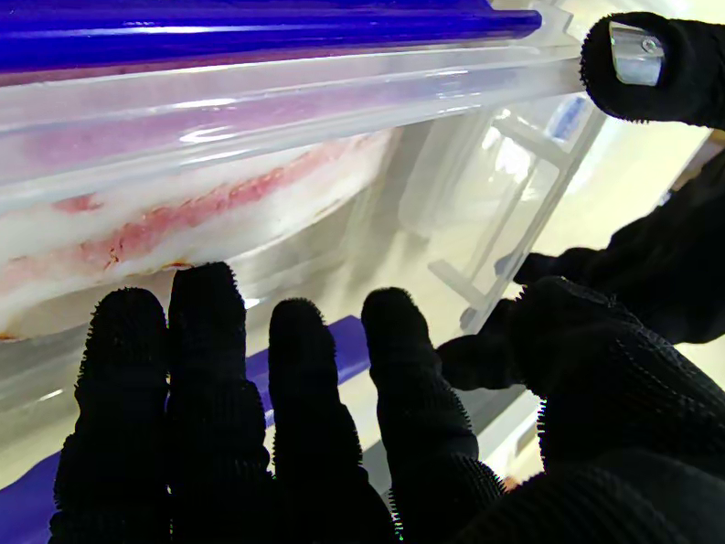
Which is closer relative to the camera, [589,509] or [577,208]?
[589,509]

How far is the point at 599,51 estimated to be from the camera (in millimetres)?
107

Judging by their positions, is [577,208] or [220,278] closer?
[220,278]

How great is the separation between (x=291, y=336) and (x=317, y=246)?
9.4 centimetres

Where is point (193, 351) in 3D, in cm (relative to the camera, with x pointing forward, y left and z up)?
(10.8, 3.6, -1.7)

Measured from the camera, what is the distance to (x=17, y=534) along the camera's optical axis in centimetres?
13.7

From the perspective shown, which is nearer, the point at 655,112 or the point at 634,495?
the point at 634,495

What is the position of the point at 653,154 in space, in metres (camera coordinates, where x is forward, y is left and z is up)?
(0.514, -0.305, 0.124)

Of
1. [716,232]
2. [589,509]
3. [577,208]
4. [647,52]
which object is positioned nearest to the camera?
[589,509]

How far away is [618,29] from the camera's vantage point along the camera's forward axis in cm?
10.4

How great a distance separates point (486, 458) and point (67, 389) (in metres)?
0.499

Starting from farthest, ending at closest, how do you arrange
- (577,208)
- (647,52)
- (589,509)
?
(577,208)
(647,52)
(589,509)

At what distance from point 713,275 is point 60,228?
172 mm

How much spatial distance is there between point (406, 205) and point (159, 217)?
14.0 centimetres

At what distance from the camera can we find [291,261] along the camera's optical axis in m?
0.196

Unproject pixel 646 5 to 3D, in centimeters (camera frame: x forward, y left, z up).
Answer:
(26.2, -15.4, 14.5)

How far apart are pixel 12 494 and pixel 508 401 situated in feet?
1.825

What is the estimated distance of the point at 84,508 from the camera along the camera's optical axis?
9.0cm

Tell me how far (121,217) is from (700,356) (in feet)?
2.714

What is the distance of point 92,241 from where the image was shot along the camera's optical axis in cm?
11.3

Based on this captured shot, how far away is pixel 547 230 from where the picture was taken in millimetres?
438

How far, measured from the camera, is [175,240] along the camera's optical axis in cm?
12.6

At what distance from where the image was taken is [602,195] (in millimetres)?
487
